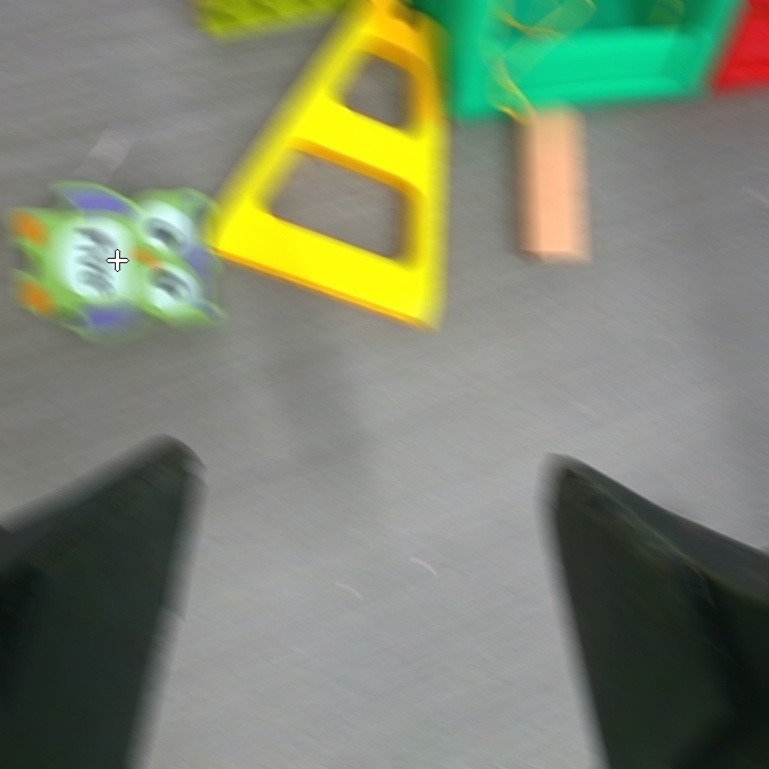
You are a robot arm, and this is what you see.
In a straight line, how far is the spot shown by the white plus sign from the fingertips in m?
Roughly 0.157 metres.

